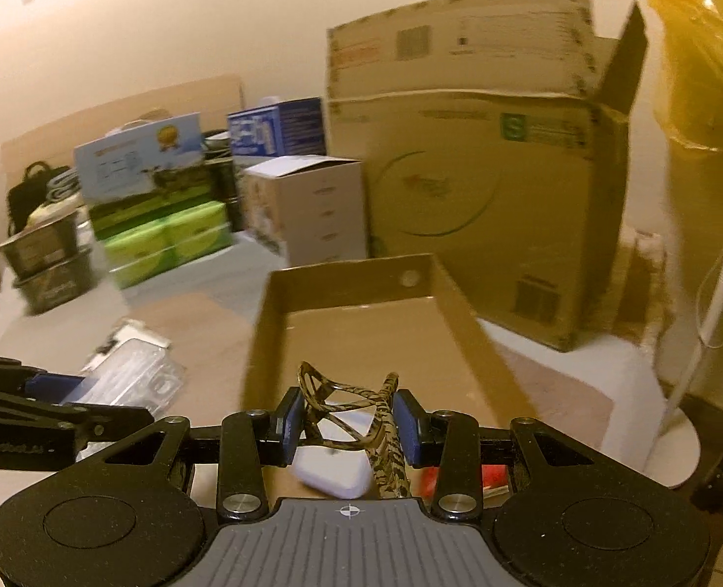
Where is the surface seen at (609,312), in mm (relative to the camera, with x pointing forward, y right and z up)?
(434, 350, -22)

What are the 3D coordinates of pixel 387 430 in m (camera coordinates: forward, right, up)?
(0.121, 0.009, -0.047)

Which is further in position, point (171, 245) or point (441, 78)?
point (171, 245)

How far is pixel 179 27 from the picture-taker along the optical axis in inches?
54.46

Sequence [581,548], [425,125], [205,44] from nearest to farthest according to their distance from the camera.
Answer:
1. [581,548]
2. [425,125]
3. [205,44]

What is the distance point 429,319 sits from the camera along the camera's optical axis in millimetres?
456

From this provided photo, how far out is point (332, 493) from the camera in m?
0.238

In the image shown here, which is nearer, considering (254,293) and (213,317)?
(213,317)

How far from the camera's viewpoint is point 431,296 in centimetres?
49.8

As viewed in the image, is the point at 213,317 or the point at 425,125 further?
the point at 213,317

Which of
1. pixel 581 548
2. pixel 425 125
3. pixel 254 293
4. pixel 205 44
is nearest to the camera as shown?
pixel 581 548

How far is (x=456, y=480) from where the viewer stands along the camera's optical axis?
64mm

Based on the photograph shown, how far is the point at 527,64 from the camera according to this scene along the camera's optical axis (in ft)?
0.929

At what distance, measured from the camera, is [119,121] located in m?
1.333

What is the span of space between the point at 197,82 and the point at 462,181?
1.802 m

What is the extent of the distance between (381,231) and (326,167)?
0.414 ft

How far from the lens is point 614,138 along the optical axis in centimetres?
32.1

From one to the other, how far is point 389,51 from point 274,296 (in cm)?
35.1

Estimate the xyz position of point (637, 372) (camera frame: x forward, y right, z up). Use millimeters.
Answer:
(334, 323, -87)

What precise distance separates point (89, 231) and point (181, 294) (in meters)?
0.380

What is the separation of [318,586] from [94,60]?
2062 mm

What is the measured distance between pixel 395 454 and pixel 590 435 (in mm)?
264

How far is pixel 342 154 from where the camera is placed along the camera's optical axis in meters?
0.538
